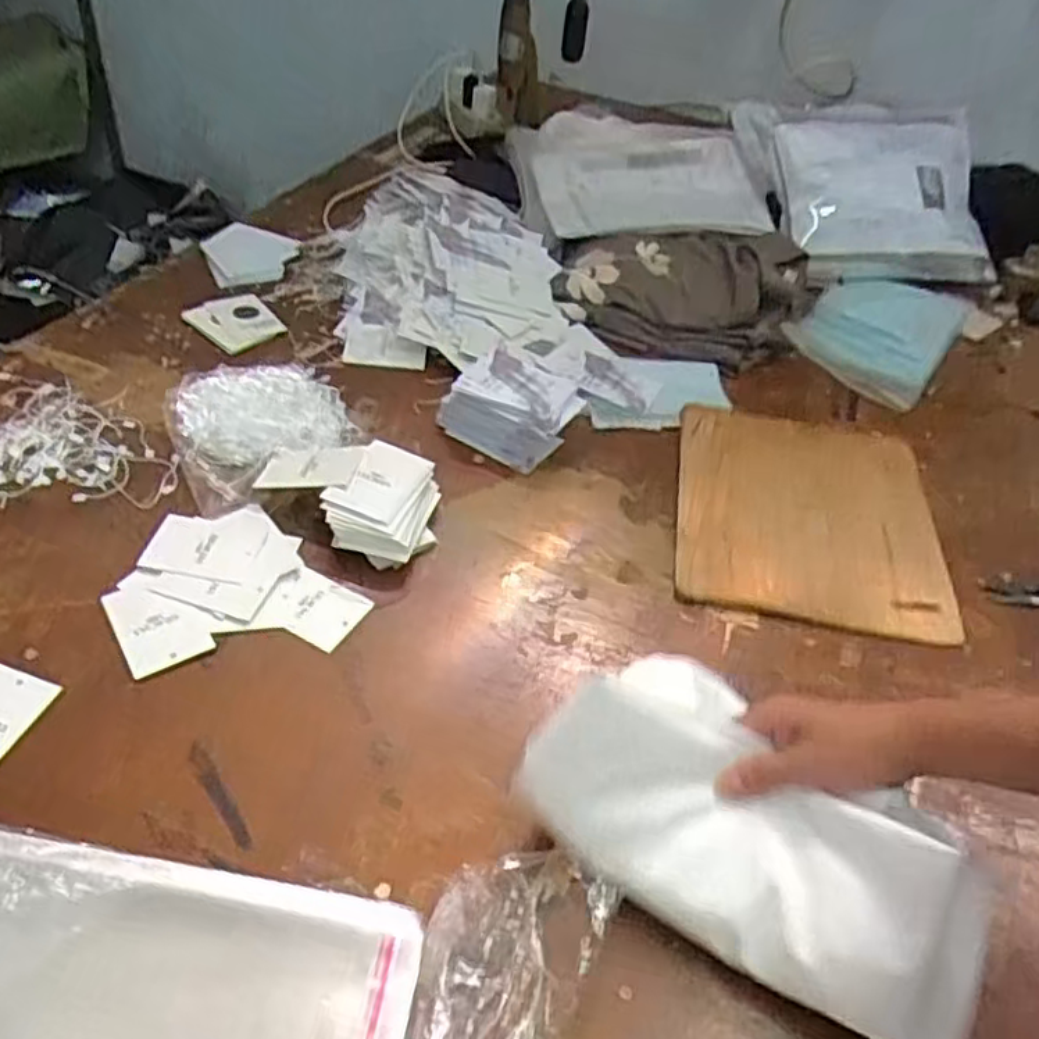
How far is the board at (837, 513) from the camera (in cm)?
84.5
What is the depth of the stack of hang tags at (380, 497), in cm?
76.9
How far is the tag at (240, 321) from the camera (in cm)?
98.5
